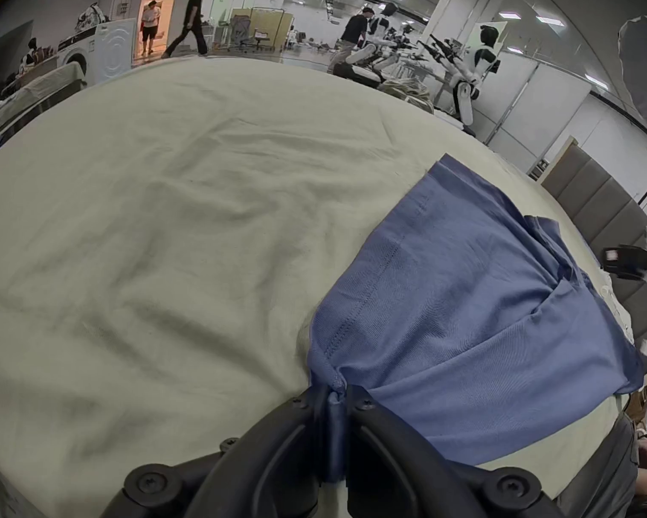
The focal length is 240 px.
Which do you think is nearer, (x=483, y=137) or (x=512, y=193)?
(x=512, y=193)

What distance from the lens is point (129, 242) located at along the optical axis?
11.4 cm

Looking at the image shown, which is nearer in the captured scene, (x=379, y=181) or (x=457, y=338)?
(x=457, y=338)

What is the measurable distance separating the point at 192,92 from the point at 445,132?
66.2 centimetres

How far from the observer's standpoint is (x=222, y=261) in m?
0.130

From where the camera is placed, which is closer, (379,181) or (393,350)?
(393,350)

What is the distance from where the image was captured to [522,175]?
0.815 m

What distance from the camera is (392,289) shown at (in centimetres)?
16.7

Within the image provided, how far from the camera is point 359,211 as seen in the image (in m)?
0.202

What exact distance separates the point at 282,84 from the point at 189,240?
488 millimetres

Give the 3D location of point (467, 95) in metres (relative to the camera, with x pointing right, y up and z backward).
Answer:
(1.439, 1.757, -1.867)

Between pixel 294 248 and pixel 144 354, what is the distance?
0.358 ft

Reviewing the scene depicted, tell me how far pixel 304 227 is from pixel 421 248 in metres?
0.103

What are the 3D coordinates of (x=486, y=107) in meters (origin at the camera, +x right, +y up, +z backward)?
(2.430, 2.427, -2.706)

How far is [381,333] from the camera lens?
143 millimetres

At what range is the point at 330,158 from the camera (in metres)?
0.234

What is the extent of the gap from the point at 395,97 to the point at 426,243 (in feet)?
2.859

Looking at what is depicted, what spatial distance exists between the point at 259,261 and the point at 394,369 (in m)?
0.102

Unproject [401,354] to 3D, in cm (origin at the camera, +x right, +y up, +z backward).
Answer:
(4.8, -5.9, -13.7)

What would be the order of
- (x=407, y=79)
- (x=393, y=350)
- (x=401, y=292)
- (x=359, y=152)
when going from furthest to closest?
(x=407, y=79) → (x=359, y=152) → (x=401, y=292) → (x=393, y=350)

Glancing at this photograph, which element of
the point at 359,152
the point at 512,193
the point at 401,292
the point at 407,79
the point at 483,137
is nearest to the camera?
the point at 401,292

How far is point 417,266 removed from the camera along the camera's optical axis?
185 millimetres

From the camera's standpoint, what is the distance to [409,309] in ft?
0.518
